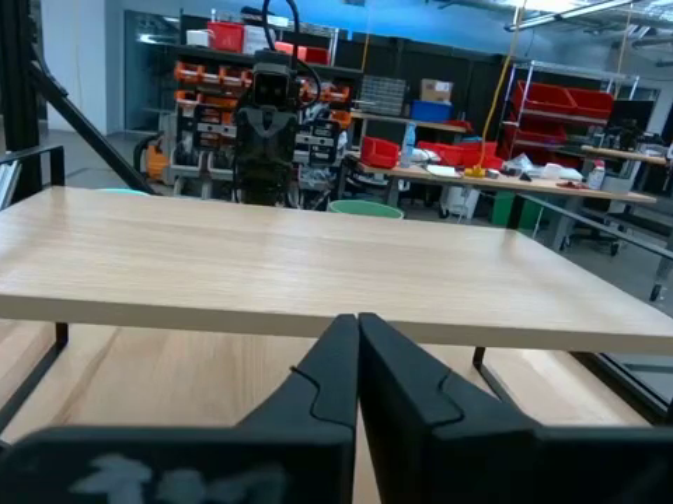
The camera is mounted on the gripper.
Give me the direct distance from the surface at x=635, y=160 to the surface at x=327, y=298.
My estimate is 376 centimeters.
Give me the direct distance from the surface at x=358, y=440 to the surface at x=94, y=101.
My estimate is 495 centimeters.
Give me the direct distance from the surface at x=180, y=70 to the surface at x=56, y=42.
My estimate is 297 centimeters.
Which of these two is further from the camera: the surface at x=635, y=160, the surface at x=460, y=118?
The surface at x=460, y=118 is more distant.
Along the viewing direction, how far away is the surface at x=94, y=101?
434 centimeters from the camera.
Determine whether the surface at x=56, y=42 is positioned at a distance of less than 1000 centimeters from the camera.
yes
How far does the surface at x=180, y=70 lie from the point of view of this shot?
Estimated at 213 centimeters.
